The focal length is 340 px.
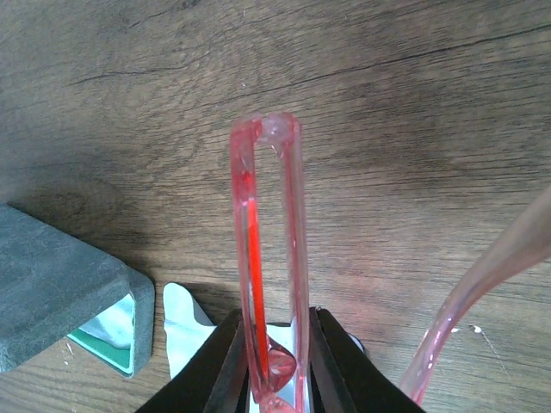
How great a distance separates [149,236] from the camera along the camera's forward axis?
0.191 metres

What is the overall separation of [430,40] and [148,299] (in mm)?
186

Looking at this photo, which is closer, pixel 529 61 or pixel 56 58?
pixel 529 61

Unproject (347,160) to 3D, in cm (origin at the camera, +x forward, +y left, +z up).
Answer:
(13.1, -2.9, 1.8)

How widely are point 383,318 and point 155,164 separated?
0.133m

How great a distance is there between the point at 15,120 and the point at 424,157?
0.833 feet

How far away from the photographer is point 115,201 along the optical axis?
19.7cm

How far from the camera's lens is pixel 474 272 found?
120mm

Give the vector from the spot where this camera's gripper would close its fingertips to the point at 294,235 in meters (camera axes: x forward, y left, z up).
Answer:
(0.053, -0.008, 0.022)

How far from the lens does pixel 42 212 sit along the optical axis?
0.767ft

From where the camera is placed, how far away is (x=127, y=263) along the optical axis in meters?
0.205

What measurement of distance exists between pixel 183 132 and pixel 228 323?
11.0cm

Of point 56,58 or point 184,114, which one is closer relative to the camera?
point 184,114

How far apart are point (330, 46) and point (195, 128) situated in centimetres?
7.2

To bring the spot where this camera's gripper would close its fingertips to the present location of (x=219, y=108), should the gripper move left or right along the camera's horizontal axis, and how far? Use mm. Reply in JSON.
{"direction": "left", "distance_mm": 26}

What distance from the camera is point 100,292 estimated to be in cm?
15.8

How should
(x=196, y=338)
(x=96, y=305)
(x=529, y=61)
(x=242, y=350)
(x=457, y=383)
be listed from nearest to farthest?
(x=242, y=350) < (x=529, y=61) < (x=457, y=383) < (x=96, y=305) < (x=196, y=338)

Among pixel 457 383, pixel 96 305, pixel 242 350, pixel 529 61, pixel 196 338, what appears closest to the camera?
pixel 242 350

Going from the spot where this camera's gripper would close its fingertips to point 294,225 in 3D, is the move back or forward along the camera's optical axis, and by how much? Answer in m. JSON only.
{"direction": "forward", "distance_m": 0.052}

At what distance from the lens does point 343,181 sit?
0.439ft

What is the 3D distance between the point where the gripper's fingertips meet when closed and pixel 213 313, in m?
0.097

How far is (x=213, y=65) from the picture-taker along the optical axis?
148 mm

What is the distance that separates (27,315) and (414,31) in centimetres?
17.8

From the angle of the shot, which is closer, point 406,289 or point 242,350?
point 242,350

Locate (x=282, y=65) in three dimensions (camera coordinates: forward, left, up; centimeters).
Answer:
(13.4, -0.4, 5.6)

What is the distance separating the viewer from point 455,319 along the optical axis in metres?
0.127

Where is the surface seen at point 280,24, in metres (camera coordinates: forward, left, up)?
(0.131, -0.002, 0.071)
